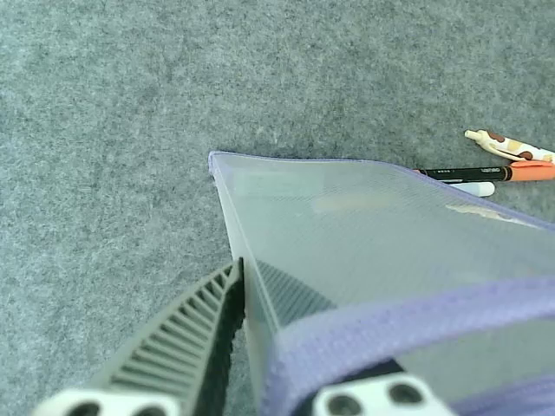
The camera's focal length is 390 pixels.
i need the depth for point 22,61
8.7 inches
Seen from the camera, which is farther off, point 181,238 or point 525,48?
point 525,48
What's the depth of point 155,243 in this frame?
9.0 inches
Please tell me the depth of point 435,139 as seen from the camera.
10.2 inches
